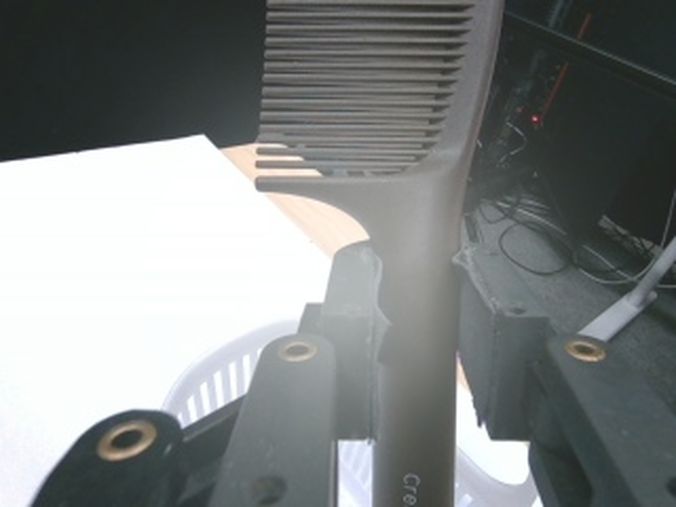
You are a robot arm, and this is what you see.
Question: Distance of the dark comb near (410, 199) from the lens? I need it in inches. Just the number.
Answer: 3.2

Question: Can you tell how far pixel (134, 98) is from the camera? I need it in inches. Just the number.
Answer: 30.1

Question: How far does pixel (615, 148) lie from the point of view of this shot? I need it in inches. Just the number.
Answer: 50.9

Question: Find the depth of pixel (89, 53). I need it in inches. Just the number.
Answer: 27.4

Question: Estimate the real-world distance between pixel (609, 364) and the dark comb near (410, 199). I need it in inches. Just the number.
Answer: 1.6

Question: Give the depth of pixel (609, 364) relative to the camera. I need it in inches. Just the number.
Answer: 2.4

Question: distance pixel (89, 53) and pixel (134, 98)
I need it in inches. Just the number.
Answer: 3.4

